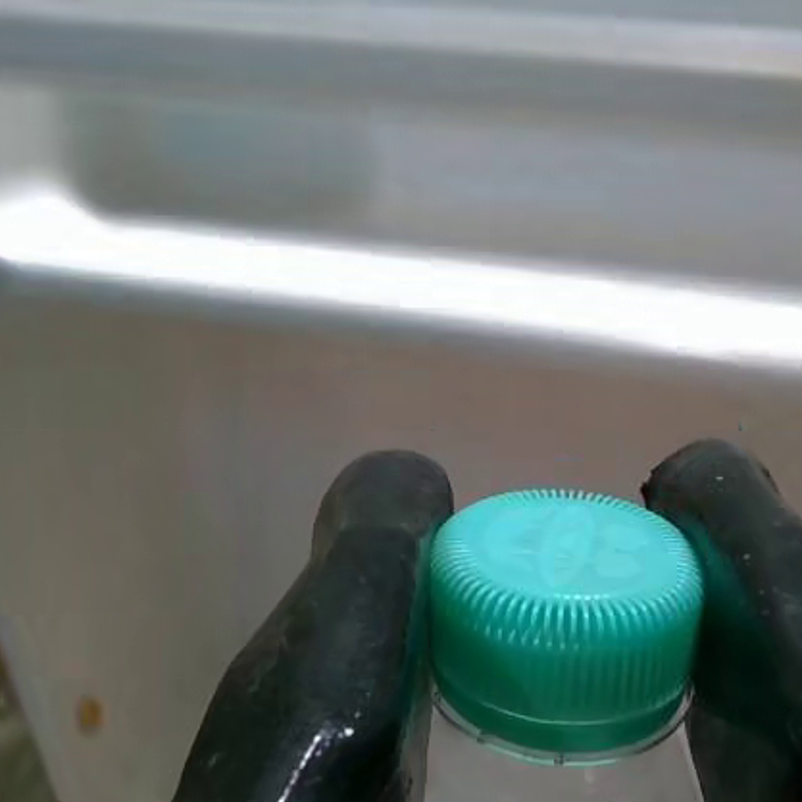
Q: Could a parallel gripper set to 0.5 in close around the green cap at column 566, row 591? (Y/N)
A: N
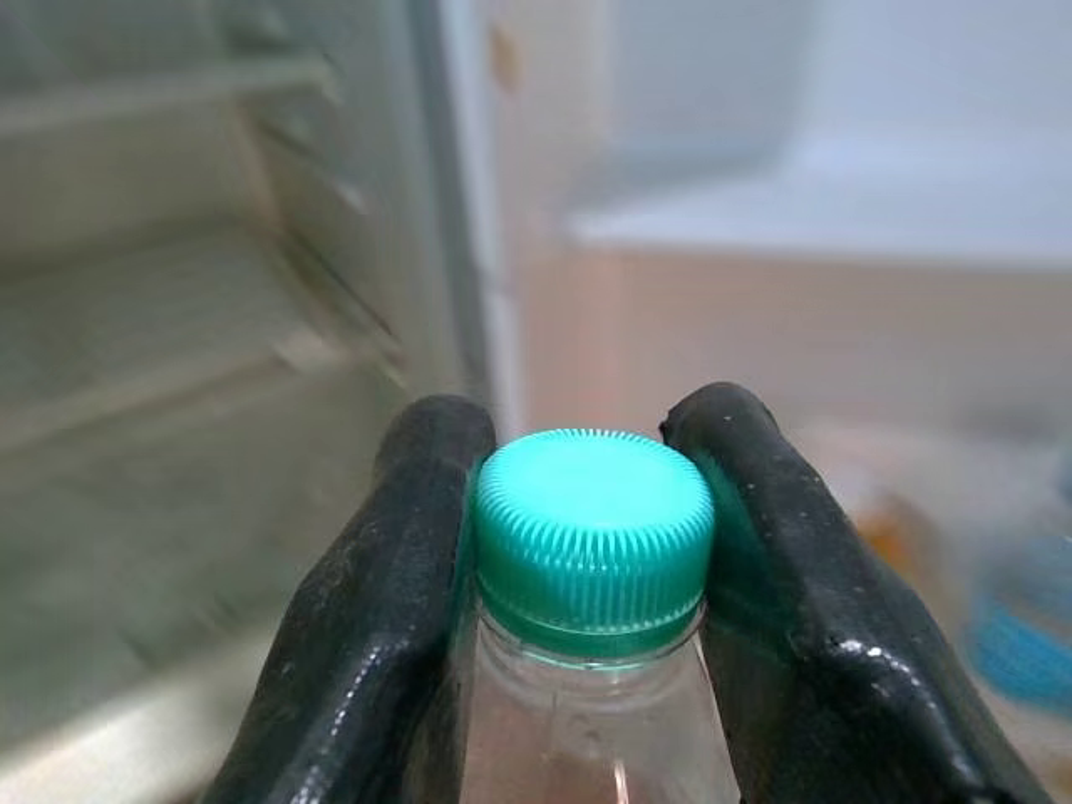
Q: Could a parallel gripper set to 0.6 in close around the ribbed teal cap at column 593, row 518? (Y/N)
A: N
